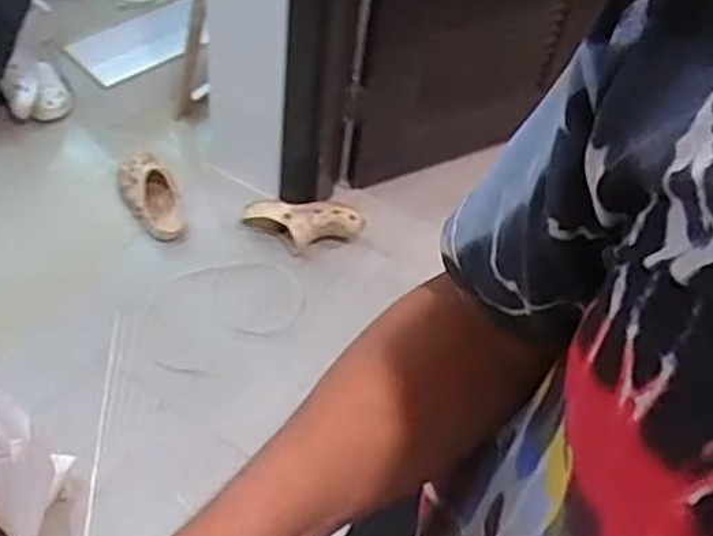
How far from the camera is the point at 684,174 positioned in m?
0.232

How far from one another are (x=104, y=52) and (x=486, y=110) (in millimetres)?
1032

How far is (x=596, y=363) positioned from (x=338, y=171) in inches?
62.67

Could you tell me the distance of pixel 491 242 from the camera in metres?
0.378

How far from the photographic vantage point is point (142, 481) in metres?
1.429

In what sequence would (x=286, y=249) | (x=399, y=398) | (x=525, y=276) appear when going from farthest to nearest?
(x=286, y=249) > (x=399, y=398) > (x=525, y=276)

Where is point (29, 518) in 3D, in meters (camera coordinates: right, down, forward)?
(-0.503, 0.384, 1.169)

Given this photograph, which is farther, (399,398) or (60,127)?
(60,127)

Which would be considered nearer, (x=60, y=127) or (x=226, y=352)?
(x=226, y=352)

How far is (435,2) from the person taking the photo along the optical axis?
1.586 m

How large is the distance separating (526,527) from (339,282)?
1340mm

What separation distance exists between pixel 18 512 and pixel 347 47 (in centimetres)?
107.0

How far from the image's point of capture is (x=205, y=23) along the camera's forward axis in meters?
1.815

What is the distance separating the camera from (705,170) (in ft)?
0.742

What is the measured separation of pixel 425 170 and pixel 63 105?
0.925 metres

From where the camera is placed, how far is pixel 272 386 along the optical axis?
1590mm

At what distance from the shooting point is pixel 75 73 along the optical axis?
1.897 meters

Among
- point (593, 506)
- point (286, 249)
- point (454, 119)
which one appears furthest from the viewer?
point (454, 119)

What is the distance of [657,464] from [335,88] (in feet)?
4.907

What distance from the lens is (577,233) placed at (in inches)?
12.49

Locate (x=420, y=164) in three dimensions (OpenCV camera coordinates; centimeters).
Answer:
(16.0, -26.3, 195.3)

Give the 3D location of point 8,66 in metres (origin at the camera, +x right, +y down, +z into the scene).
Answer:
(-0.858, -0.497, 1.812)

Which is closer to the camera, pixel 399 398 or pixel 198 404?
pixel 399 398
